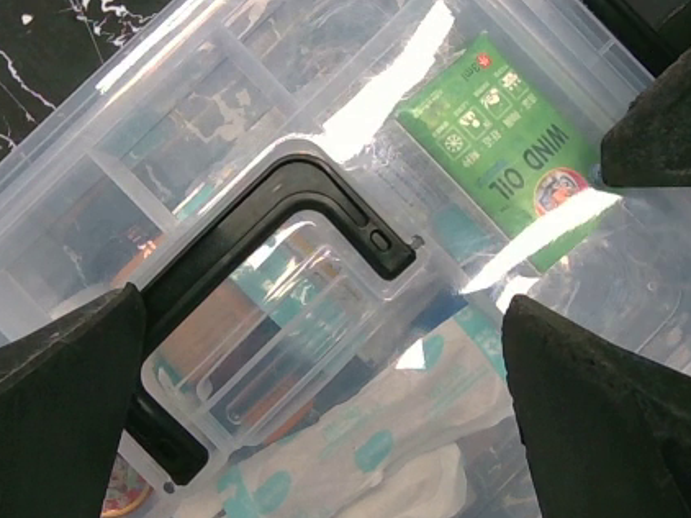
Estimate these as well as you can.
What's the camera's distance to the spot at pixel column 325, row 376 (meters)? About 0.159 meters
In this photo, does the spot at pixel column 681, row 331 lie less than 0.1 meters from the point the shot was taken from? No
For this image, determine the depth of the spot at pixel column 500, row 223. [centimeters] About 16.2 centimeters
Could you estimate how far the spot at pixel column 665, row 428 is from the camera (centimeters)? About 7.9 centimeters
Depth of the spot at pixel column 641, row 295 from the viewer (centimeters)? About 16.5 centimeters
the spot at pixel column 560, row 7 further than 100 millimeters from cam Yes
